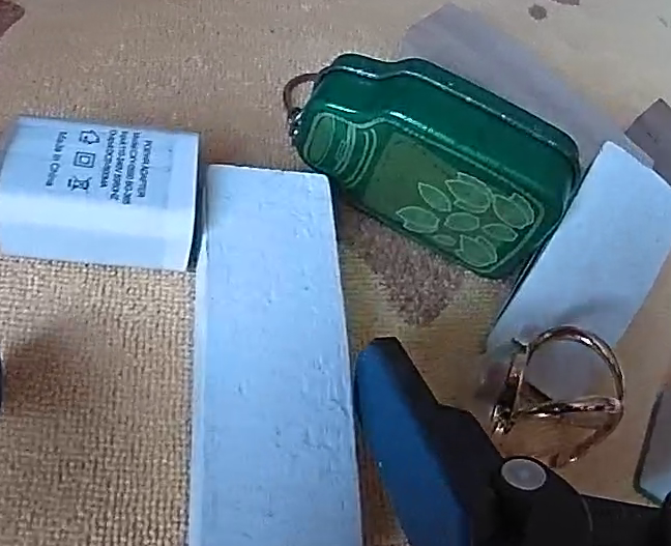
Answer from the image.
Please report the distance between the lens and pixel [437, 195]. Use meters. 0.148 m
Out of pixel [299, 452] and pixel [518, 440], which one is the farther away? pixel [518, 440]
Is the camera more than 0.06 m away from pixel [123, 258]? yes
